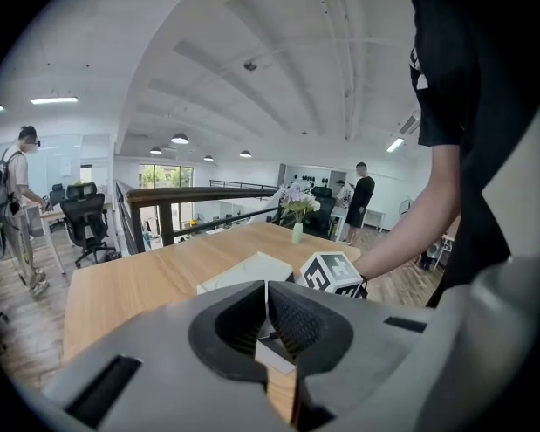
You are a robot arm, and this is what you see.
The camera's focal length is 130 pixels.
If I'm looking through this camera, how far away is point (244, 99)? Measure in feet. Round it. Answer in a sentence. The camera sees point (244, 99) at a depth of 10 feet.
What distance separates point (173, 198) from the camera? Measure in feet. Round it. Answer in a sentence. In camera coordinates, point (173, 198) has a depth of 2 feet.
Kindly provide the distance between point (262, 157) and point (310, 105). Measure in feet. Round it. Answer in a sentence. The distance from point (262, 157) to point (310, 105) is 10 feet.
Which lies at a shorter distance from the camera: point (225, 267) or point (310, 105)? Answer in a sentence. Between point (225, 267) and point (310, 105), the one that comes first in depth is point (225, 267).
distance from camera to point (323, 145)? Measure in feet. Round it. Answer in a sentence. The range from the camera to point (323, 145) is 16 feet.
